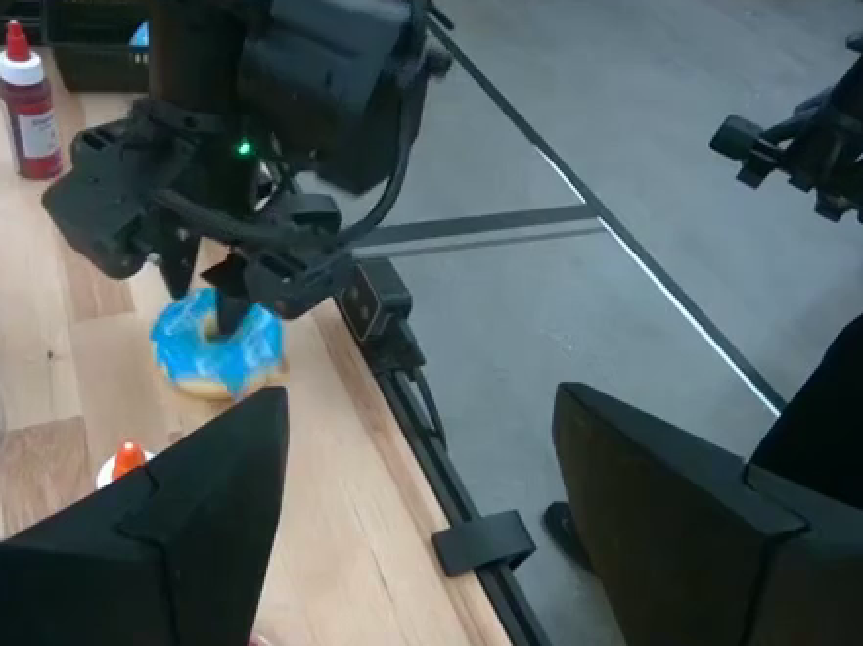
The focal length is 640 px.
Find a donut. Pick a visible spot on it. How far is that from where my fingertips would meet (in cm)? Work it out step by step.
Where the fingertips would meet: at (430, 413), depth ≈ 11.0 cm
Donut: at (218, 370), depth ≈ 38.9 cm
Forward = object depth - fingertip depth = 38.9 - 11.0 = 27.9 cm
Right of the fingertips ≈ -10.4 cm
Down from the fingertips ≈ 2.3 cm
Total distance = √(forward² + right² + down²) = √(27.9² + (-10.4)² + 2.3²) = 29.9 cm
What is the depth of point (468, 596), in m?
0.357
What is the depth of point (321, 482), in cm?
38.5
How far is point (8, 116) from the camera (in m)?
0.464
